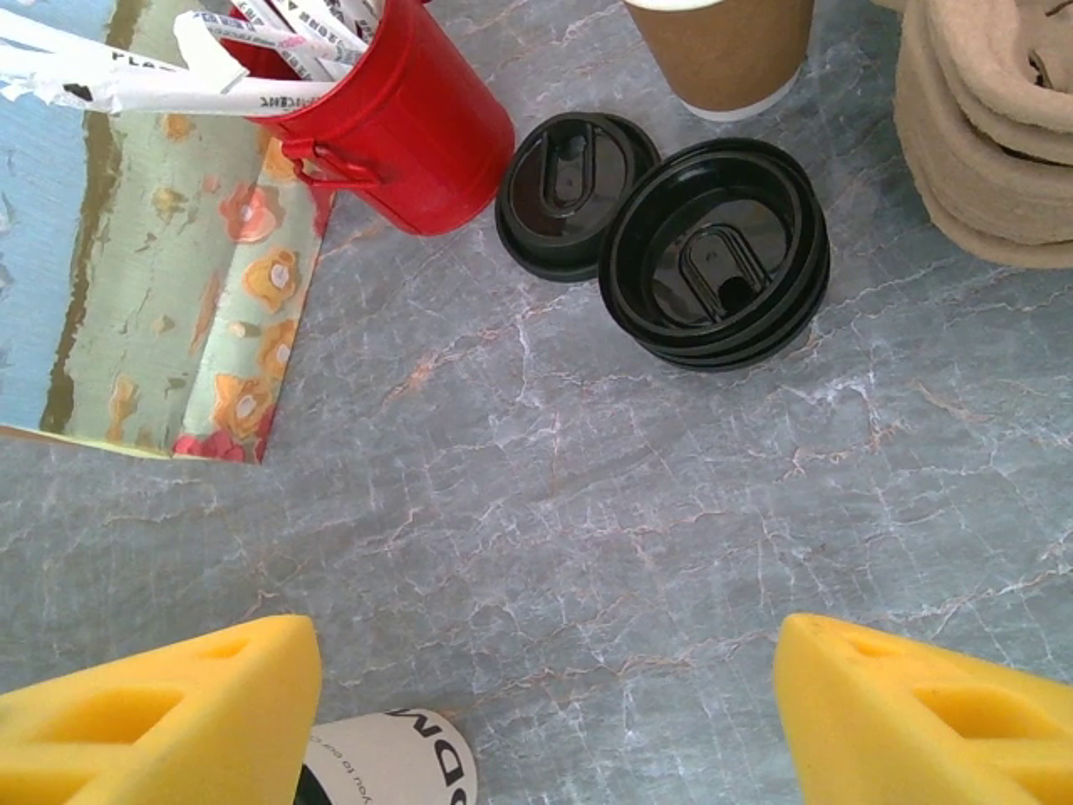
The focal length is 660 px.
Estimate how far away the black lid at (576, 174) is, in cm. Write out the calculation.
Physical size ≈ 8.3 cm
Edges: (526, 268), (609, 116)
Size in pixels = √((609 − 526)² + (268 − 116)²) = 173 px
Depth = focal length × physical size / size in pixels = 660 × 8.3 / 173 = 31.7 cm
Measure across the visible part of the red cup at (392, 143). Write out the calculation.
Physical size ≈ 8.7 cm
Edges: (342, 189), (473, 71)
Size in pixels = √((473 − 342)² + (189 − 71)²) = 176 px
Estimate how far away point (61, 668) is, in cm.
41.0
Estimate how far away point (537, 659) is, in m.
0.294
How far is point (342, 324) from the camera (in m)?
0.381
